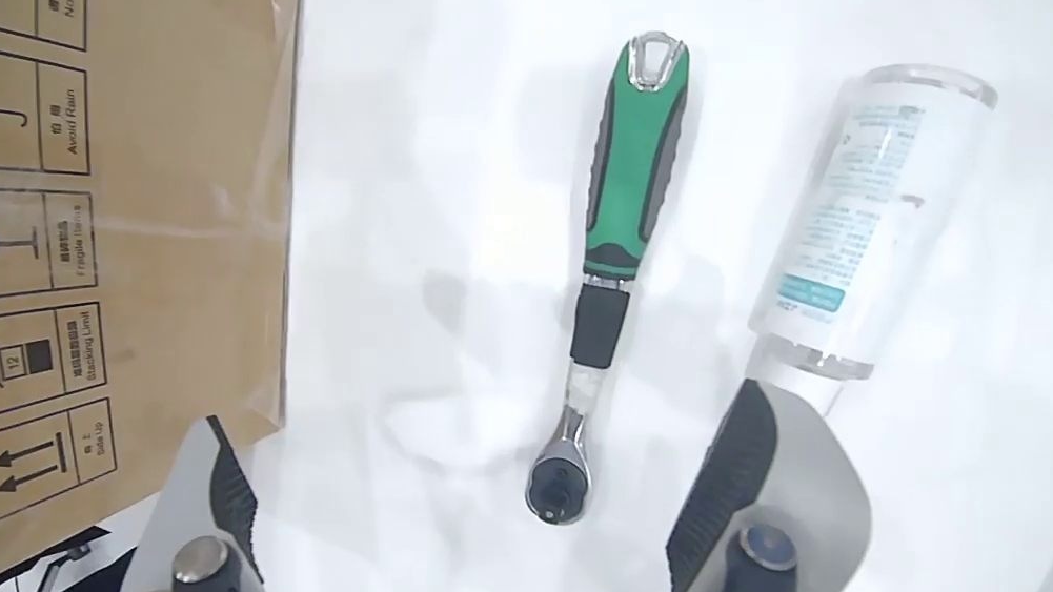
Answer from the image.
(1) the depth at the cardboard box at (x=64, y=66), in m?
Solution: 0.159
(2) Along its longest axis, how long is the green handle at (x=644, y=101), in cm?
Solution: 9.0
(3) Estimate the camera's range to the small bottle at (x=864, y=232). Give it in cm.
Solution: 15.9
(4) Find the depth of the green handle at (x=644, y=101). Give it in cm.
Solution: 18.1
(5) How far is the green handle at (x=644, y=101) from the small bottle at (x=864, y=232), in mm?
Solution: 86
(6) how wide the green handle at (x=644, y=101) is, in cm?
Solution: 2.9
